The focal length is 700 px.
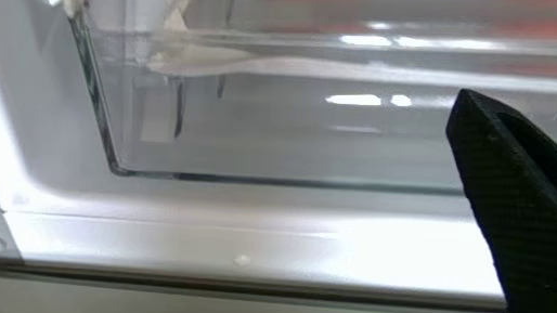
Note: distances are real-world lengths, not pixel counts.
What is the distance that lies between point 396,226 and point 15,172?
156 mm

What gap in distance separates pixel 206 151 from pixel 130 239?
0.176ft

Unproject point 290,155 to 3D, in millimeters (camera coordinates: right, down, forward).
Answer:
(4, -1, 292)

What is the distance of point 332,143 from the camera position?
29.4 cm

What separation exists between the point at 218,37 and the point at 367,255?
10.9 centimetres

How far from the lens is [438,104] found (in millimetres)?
301

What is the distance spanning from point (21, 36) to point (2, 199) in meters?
0.082

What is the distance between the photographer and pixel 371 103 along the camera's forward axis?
0.299 metres

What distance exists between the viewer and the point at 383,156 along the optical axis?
294 millimetres

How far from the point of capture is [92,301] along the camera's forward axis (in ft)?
0.996

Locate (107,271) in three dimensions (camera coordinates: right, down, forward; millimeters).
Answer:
(-78, 52, 317)

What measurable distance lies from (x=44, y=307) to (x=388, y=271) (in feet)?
0.485

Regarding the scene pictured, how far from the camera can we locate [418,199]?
29.0cm

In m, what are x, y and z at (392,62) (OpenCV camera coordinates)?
(0.046, -0.039, 0.304)

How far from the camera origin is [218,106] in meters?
0.296

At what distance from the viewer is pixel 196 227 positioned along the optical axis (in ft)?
0.974

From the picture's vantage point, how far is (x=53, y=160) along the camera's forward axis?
11.22 inches

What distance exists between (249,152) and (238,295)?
6.9 centimetres
